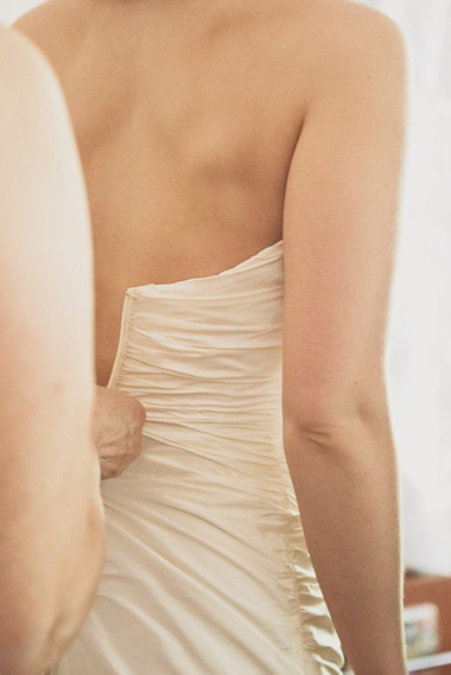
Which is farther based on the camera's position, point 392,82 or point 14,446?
point 392,82

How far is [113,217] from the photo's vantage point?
0.78m

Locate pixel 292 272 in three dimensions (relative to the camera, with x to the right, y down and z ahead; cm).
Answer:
(6, -6, 72)

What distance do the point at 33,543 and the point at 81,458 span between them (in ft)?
0.15

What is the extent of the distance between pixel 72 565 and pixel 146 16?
1.89 feet

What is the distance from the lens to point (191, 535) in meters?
0.80

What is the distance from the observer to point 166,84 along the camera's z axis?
2.42ft

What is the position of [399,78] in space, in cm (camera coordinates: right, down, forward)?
(16, -25, 70)

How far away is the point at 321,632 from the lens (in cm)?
88

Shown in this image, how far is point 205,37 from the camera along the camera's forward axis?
734 mm

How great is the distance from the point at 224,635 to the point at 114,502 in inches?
7.1

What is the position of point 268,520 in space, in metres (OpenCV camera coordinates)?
(0.05, 0.20, 0.84)

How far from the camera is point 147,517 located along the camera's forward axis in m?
0.80

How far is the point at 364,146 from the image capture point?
26.8 inches

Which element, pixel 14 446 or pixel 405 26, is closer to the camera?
pixel 14 446

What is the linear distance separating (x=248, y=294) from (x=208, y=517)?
242 mm

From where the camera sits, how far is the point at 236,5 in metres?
0.73

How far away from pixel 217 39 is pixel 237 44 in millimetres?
23

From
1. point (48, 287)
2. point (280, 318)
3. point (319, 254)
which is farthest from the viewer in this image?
point (280, 318)

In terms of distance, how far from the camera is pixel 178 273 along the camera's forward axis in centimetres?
78

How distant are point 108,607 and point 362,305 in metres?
0.40

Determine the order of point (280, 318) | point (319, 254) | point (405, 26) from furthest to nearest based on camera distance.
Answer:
point (405, 26) → point (280, 318) → point (319, 254)

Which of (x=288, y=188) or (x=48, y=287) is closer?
(x=48, y=287)
